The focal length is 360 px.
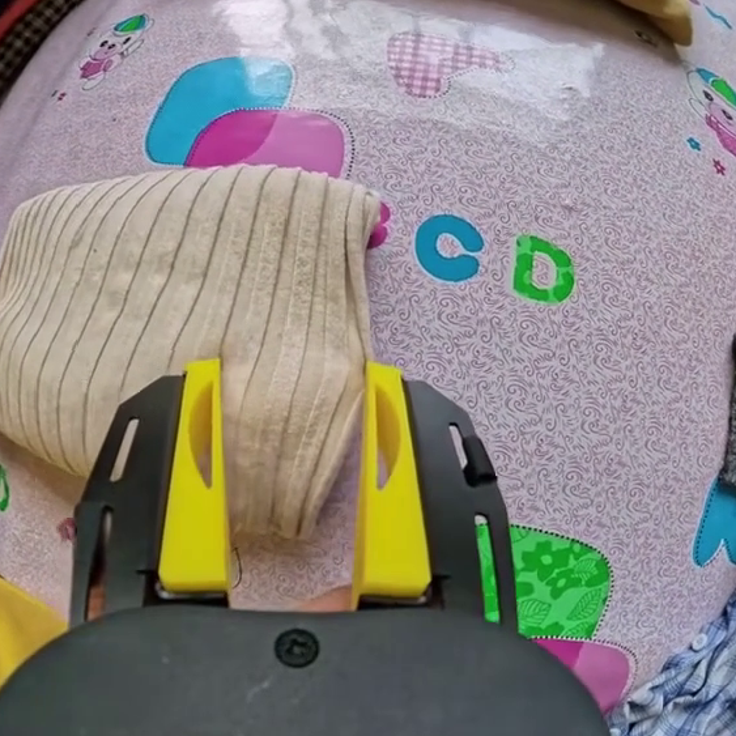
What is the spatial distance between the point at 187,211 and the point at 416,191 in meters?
0.17

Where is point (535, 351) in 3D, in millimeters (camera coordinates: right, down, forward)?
(118, -11, 248)

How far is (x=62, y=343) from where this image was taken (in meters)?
0.19

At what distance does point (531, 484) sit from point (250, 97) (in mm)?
410

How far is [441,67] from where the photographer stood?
272 mm

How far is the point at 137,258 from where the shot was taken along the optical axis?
202mm

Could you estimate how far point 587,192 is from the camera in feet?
0.83

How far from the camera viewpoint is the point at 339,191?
0.21 meters

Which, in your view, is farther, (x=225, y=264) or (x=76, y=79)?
(x=76, y=79)

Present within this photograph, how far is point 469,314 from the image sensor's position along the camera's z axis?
254mm

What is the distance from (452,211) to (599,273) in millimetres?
121

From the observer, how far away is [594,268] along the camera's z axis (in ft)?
0.81

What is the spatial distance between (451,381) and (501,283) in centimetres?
7.8

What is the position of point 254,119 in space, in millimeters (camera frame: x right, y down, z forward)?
(-95, -232, 283)

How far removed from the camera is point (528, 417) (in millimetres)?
245

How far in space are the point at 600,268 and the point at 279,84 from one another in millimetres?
325

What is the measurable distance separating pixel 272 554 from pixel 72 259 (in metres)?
0.27

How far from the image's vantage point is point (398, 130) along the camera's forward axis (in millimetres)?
270

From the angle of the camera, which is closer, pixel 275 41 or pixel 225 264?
pixel 225 264

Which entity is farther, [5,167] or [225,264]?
[5,167]

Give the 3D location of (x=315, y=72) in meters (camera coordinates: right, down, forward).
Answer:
(-0.035, -0.283, 0.283)
